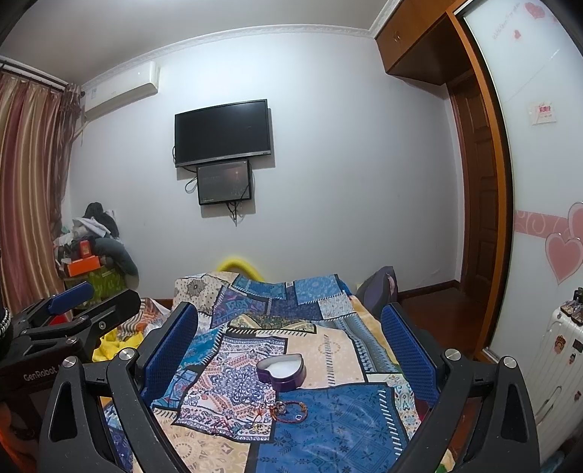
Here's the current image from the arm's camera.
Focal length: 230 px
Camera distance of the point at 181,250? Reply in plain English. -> Seen from the camera, the point at 181,250 lies at a depth of 168.7 centimetres.
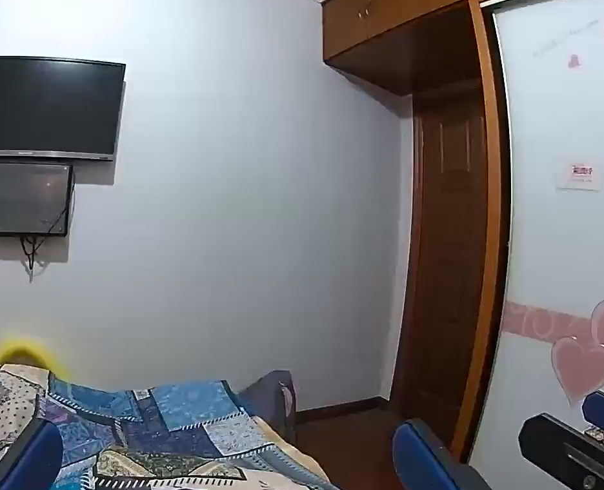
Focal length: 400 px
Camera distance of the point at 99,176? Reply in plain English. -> Seen from the camera, the point at 99,176 lies at a depth of 145.4 centimetres.
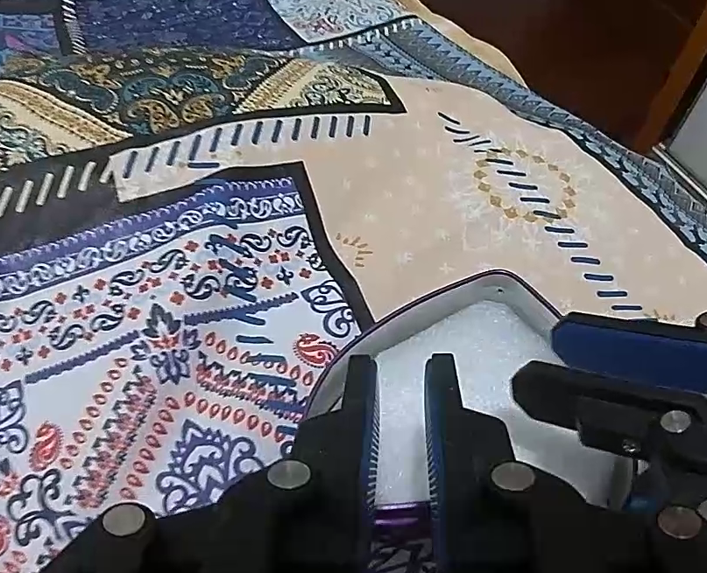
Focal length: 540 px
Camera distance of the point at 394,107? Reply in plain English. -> Seen from the camera, the point at 394,107 lies at a depth of 28.4 centimetres.
